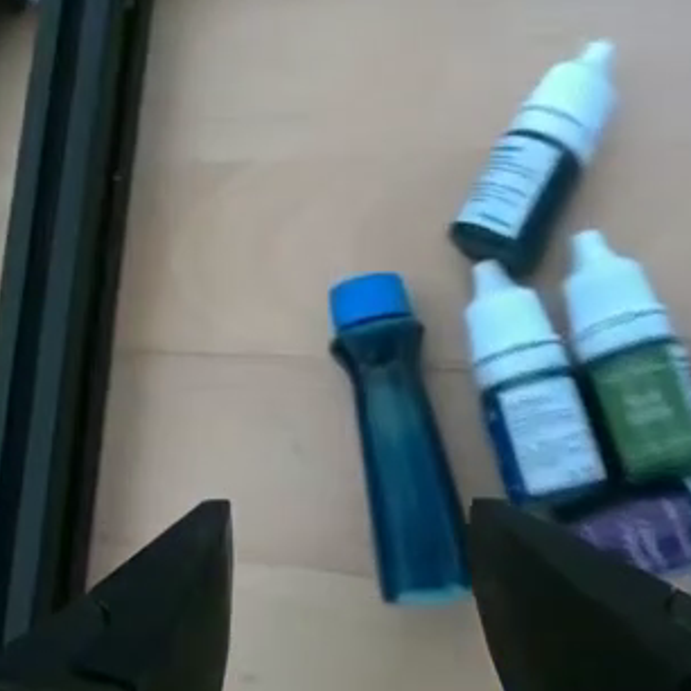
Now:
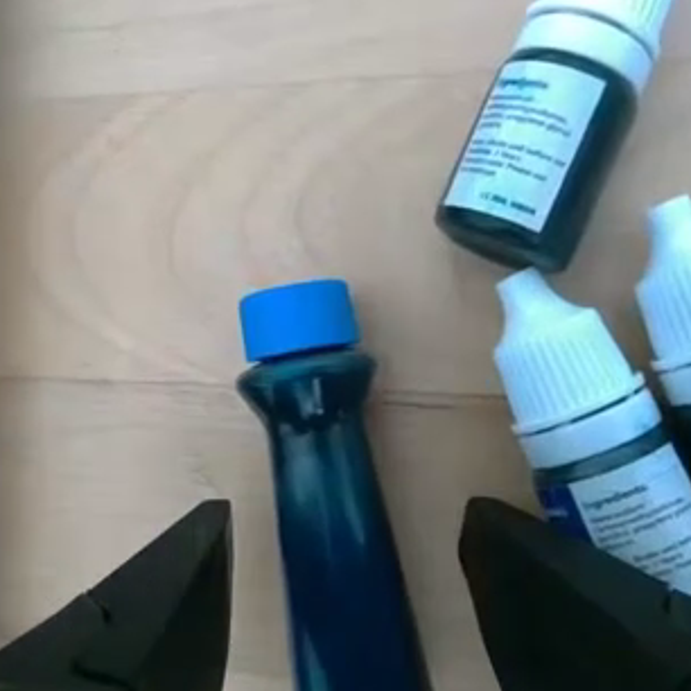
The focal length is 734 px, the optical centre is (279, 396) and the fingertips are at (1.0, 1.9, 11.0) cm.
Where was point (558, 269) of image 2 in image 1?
[529, 266]
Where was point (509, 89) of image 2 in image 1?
[500, 152]
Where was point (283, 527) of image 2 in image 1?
[364, 438]
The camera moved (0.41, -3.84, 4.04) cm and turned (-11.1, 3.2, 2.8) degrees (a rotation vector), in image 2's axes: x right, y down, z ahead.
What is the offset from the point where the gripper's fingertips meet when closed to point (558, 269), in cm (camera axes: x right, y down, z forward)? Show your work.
In image 1: (529, 266)
Lens distortion: small
With the camera's turn undone = (529, 266) rotated by (11.1, -3.2, -2.8) degrees = (486, 104)
Parallax in y = 104 − 269 = -165 px
Pixels from centre = 104 − 396 = -292 px
Depth = (focal length × move down − pixels from centre × move ahead) ÷ parallax = (734 × (-3.84) − (-292) × 4.04) ÷ (-165) = (-2818.56 − (-1179.68)) ÷ (-165) = -1638.88 ÷ (-165) = 9.9 cm
Right of the camera = (x − centre x) × depth ÷ focal length = (558 − 279) × 9.9 ÷ 734 = 3.8 cm
Down from the camera = (y − centre y) × depth ÷ focal length = (269 − 396) × 9.9 ÷ 734 = -1.7 cm
From the fingertips = (right, down, depth) − fingertips = (3.8, -1.7, 9.9) − (1.0, 1.9, 11.0) = (2.8, -3.6, -1.1) cm
Would closing now pinch that exact spot? no
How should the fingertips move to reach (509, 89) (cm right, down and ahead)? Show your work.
In image 1: (500, 152)
Lens distortion: small
With the camera's turn undone = (500, 152) rotated by (11.1, -3.2, -2.8) degrees = (457, -24)
Parallax in y = -24 − 89 = -113 px
Pixels from centre = -24 − 396 = -420 px
Depth = (focal length × move down − pixels from centre × move ahead) ÷ parallax = (734 × (-3.84) − (-420) × 4.04) ÷ (-113) = (-2818.56 − (-1696.8)) ÷ (-113) = -1121.76 ÷ (-113) = 9.9 cm
Right of the camera = (x − centre x) × depth ÷ focal length = (509 − 279) × 9.9 ÷ 734 = 3.1 cm
Down from the camera = (y − centre y) × depth ÷ focal length = (89 − 396) × 9.9 ÷ 734 = -4.1 cm
From the fingertips = (right, down, depth) − fingertips = (3.1, -4.1, 9.9) − (1.0, 1.9, 11.0) = (2.1, -6.0, -1.1) cm
Would closing now pinch that exact spot? no
